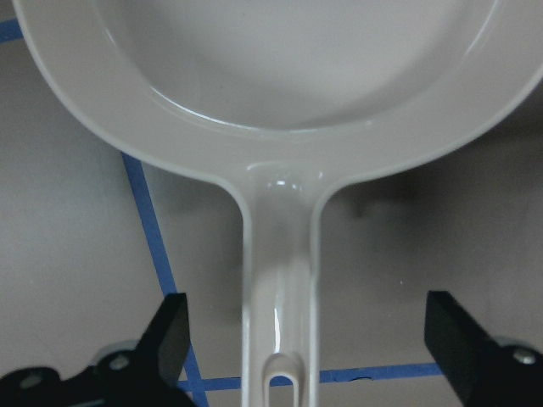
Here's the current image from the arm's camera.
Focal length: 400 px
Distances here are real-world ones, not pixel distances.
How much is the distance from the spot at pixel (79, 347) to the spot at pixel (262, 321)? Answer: 0.169 m.
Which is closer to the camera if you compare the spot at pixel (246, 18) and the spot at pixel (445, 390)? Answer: The spot at pixel (246, 18).
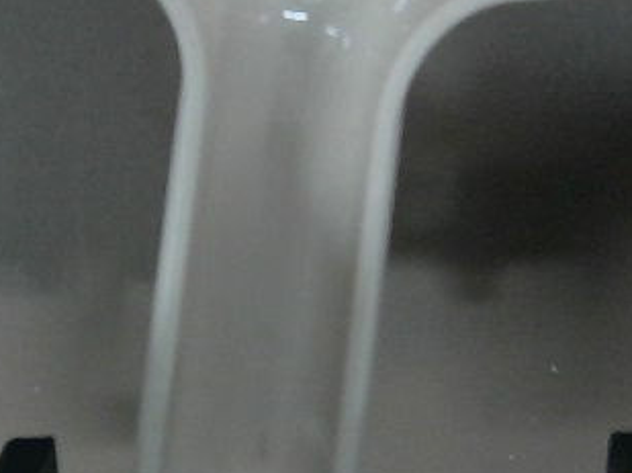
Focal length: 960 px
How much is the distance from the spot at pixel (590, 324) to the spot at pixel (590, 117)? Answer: 0.045 m.
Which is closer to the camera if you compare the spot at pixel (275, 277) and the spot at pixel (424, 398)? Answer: The spot at pixel (275, 277).
